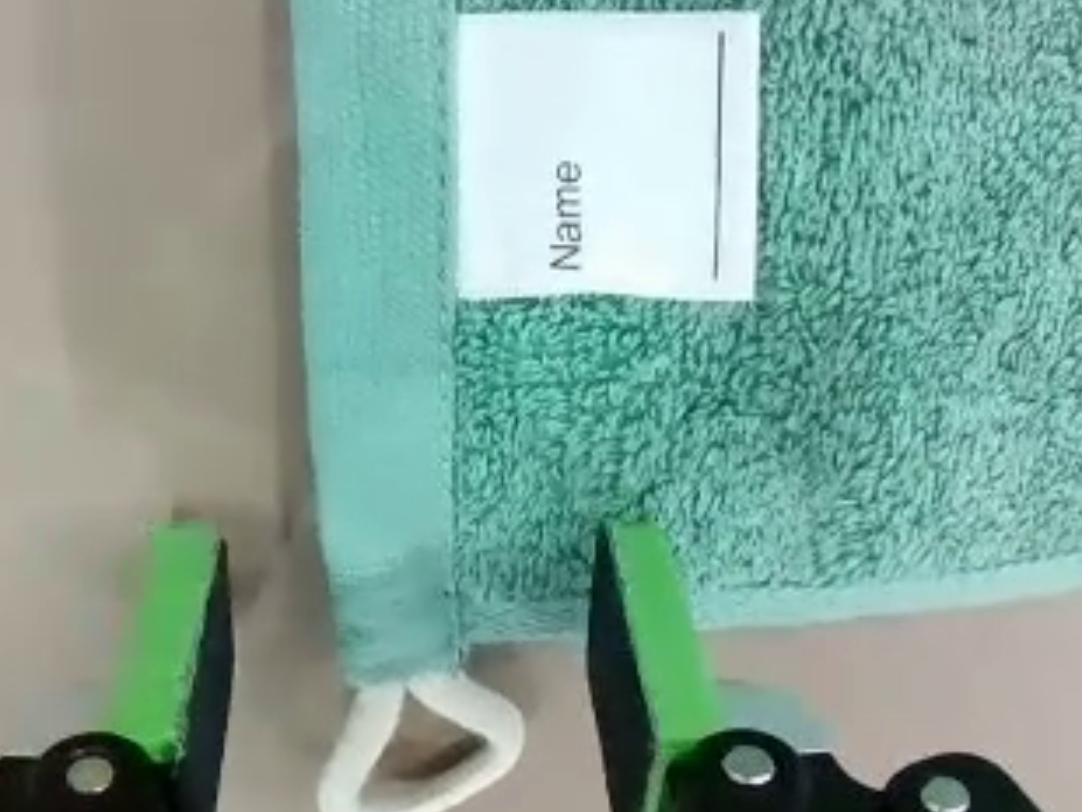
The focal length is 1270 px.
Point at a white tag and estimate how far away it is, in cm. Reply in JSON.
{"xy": [607, 127], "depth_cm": 13.6}
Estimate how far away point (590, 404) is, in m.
0.15
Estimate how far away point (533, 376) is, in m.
0.15
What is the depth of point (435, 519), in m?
0.16
